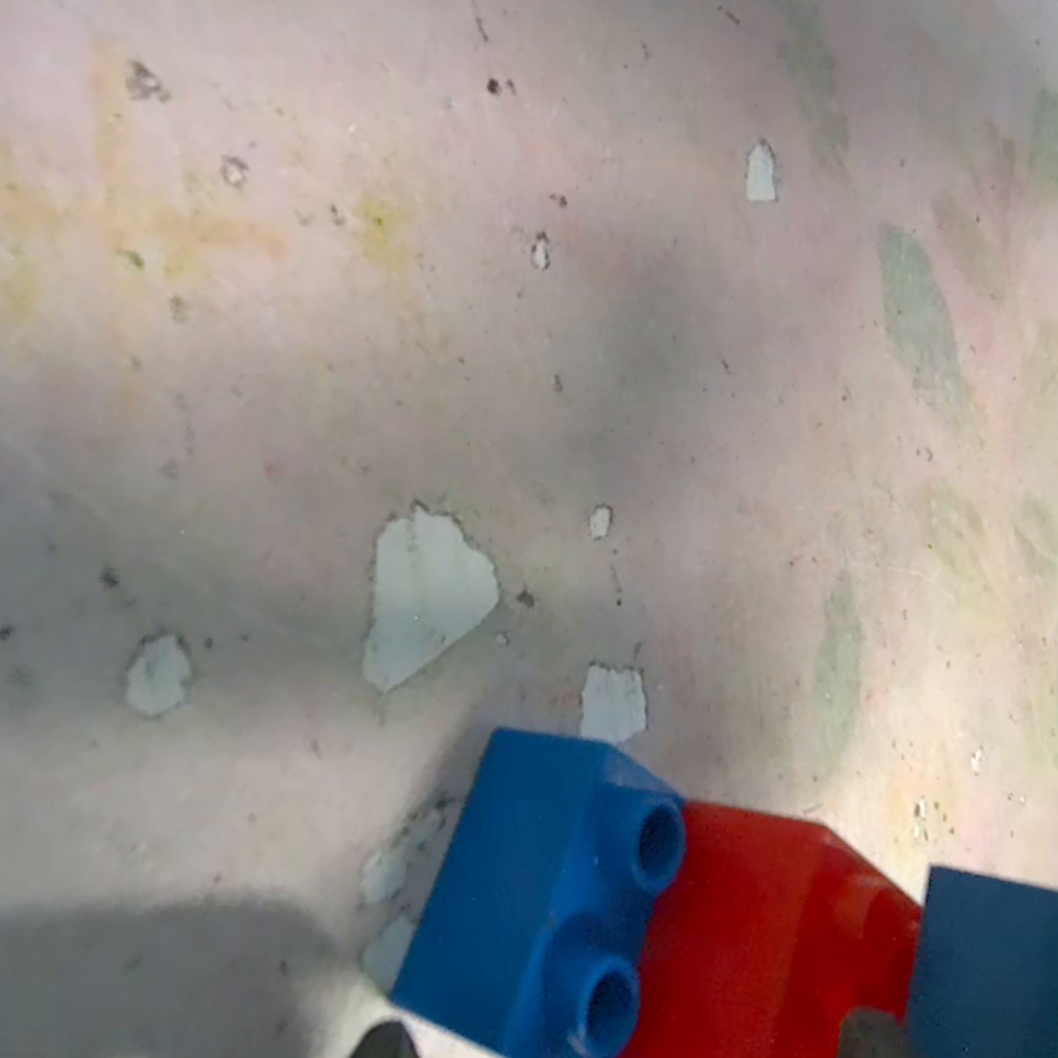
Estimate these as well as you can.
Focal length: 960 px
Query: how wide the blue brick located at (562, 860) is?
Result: 2.3 cm
